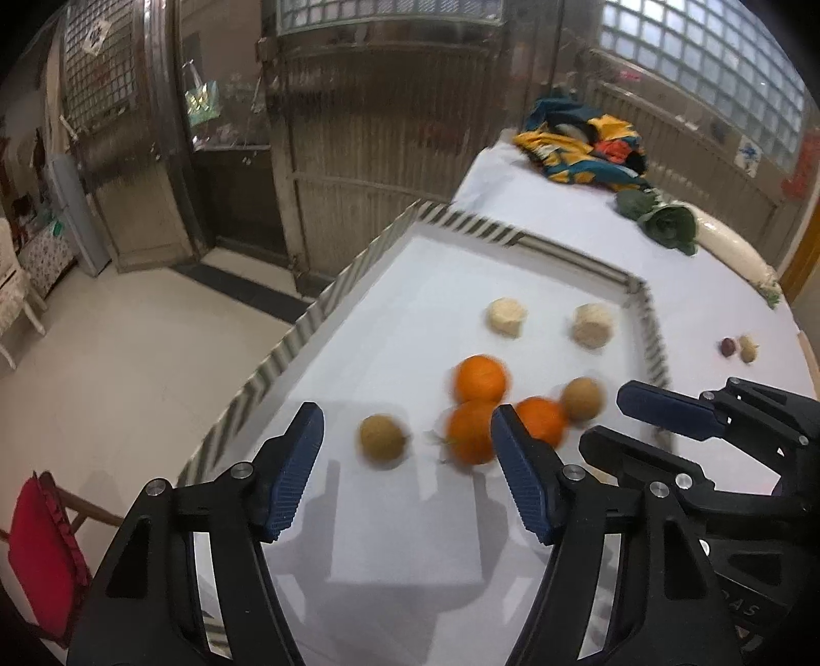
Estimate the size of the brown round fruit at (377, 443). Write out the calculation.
True size ≈ 2.5 cm
Endpoints: (364, 458), (400, 421)
Apparent size = sqrt((400 - 364)^2 + (458 - 421)^2) = 52 px
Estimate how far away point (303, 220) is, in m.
1.077
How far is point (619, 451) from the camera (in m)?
0.094
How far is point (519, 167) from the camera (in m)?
0.477
